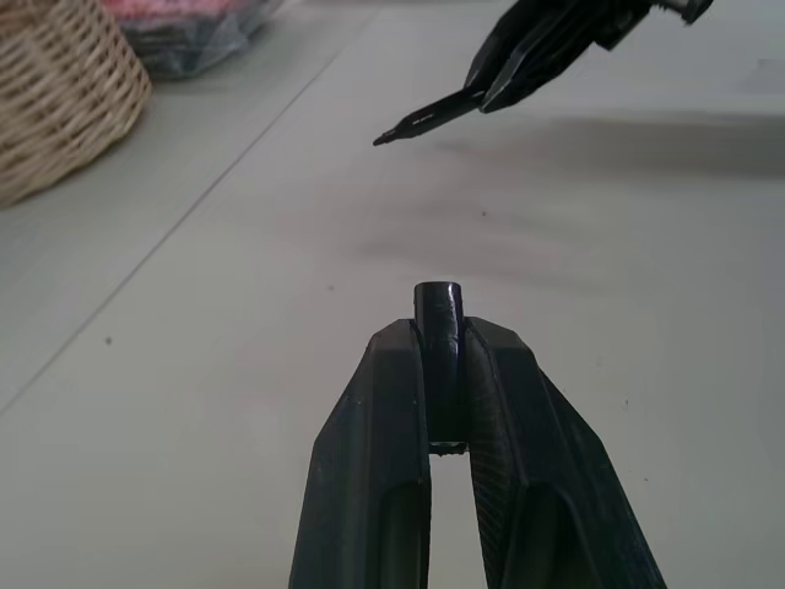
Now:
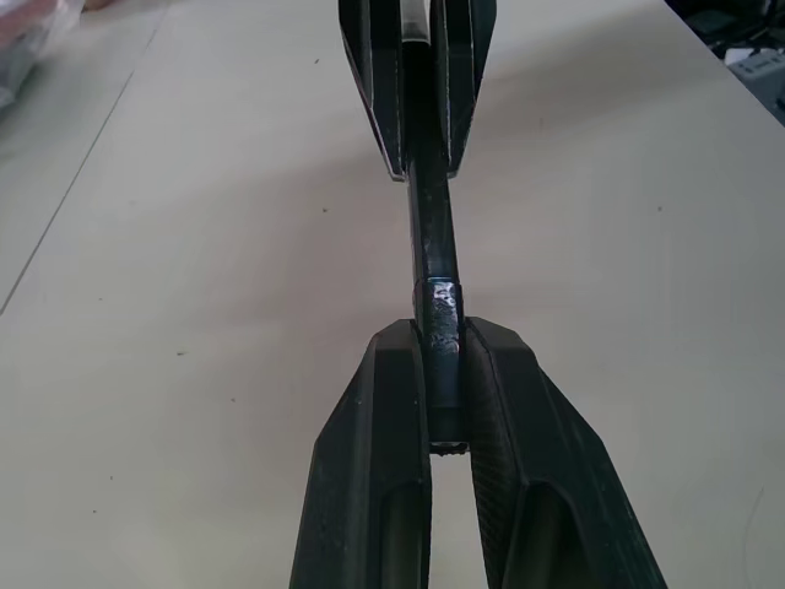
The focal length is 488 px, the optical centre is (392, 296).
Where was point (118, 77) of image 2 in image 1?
[326, 52]
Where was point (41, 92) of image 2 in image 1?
[260, 47]
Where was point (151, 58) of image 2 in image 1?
[358, 44]
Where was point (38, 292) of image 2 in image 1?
[224, 202]
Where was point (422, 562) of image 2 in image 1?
on the gripper
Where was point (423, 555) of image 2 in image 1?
on the gripper
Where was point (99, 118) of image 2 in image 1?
[304, 80]
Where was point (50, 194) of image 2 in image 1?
[250, 129]
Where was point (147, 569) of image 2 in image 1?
[268, 438]
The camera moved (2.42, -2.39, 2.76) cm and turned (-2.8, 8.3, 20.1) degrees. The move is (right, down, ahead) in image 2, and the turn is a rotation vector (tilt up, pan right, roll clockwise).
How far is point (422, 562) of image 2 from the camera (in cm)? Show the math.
Same point in image 1: it moves with the camera, so can't triangulate
Depth ≈ 6.3 cm
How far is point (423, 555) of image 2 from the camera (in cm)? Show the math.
Same point in image 1: it moves with the camera, so can't triangulate
Depth ≈ 6.3 cm
